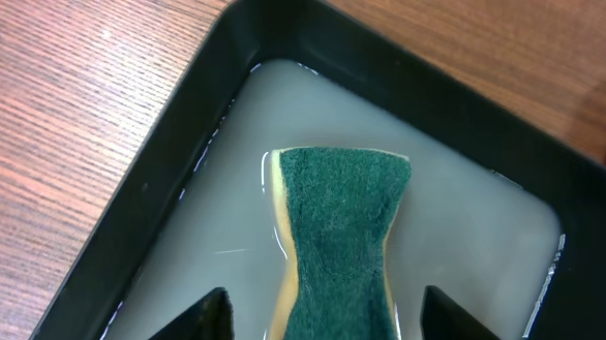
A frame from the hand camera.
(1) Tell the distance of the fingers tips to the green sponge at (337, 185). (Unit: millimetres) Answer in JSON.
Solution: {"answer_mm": 46}
